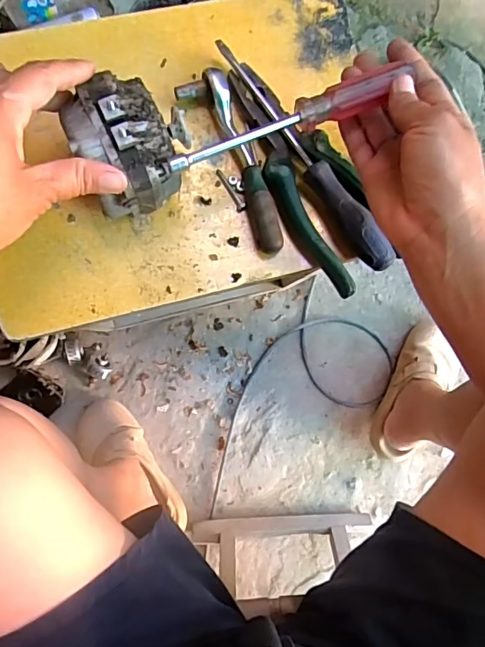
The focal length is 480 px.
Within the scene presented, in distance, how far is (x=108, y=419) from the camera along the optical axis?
0.754 m

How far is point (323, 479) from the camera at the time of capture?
805 millimetres

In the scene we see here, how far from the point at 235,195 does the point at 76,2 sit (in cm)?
65.1

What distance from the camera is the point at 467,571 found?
14.26 inches

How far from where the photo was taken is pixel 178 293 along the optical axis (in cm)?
38.9

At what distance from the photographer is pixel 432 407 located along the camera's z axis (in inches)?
26.12

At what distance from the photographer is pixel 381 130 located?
347 mm

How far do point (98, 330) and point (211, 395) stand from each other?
21.6 cm

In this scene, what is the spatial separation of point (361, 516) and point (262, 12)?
71.6 centimetres

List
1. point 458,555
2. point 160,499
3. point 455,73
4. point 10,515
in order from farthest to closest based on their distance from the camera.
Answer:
point 455,73 → point 160,499 → point 458,555 → point 10,515

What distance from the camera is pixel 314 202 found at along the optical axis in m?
0.397

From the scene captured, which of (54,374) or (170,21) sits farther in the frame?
(54,374)

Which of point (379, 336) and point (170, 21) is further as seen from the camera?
point (379, 336)

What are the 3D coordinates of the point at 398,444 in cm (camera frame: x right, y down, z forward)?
(23.9, 18.6, 74.2)

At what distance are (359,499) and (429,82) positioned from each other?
66.6 cm

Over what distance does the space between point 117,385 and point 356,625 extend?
0.520 metres

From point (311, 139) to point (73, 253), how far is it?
0.688 feet

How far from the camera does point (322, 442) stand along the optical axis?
2.672 feet

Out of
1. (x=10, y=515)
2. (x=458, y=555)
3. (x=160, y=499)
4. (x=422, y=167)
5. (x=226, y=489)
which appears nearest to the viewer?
(x=422, y=167)

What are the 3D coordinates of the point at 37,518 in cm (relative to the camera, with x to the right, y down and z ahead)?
(-14.1, 13.5, 33.4)

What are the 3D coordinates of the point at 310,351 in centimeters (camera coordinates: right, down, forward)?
(11.7, 4.8, 83.5)

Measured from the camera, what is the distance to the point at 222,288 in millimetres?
395

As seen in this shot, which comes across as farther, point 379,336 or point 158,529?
point 379,336
